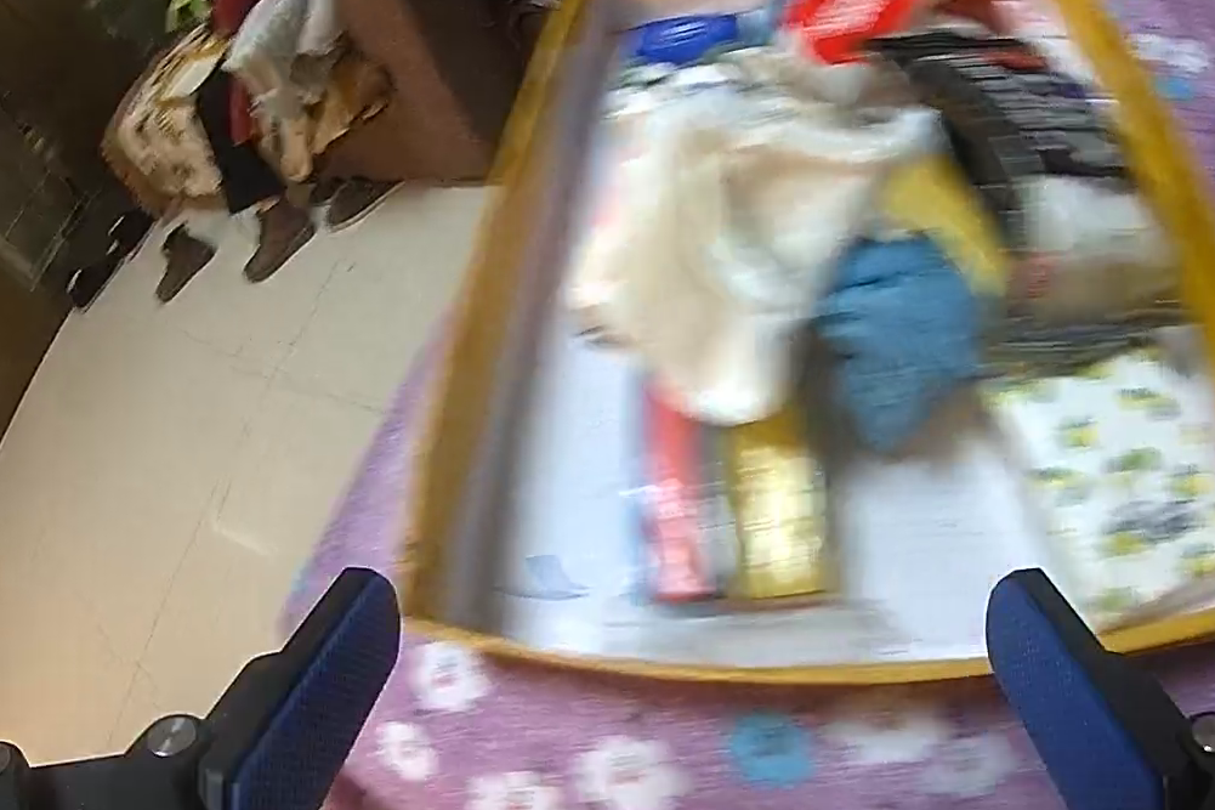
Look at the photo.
(1) What would you say the width of the blue cloth @ column 895, row 315 is (m)?
Solution: That'd be about 0.047 meters.
